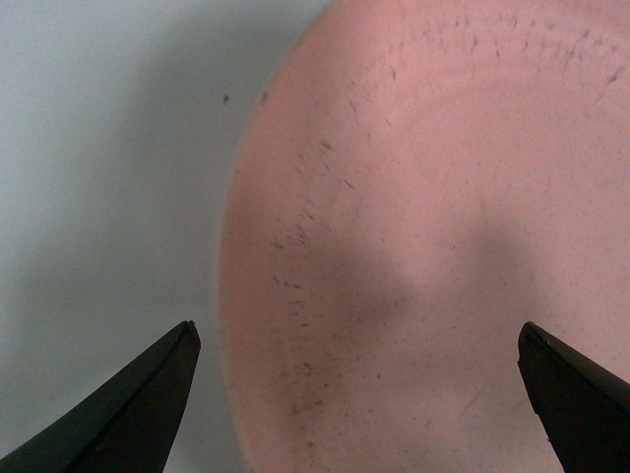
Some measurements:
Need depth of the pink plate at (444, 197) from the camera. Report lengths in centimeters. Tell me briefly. About 13.2 cm.
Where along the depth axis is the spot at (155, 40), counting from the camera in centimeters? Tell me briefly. About 12.3 cm.
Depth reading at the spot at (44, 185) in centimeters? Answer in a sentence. The depth is 10.8 cm.
